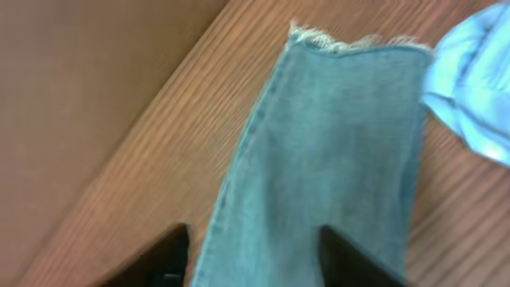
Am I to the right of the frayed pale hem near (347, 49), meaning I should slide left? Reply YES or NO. NO
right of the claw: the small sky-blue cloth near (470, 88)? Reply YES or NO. YES
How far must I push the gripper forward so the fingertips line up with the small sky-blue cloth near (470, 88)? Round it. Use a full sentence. The fingertips would come level with the small sky-blue cloth near (470, 88) after a forward move of 10 cm.
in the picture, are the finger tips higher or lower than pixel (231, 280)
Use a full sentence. In the picture, the finger tips appear higher than pixel (231, 280).
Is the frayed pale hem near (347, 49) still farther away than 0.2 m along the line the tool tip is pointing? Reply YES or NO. NO
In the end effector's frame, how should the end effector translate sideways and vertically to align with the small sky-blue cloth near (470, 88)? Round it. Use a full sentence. It's 15 cm to the right and 3 cm up in the gripper's frame.
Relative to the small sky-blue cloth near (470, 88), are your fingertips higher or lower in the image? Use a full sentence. In the image, the fingertips appear lower than the small sky-blue cloth near (470, 88).
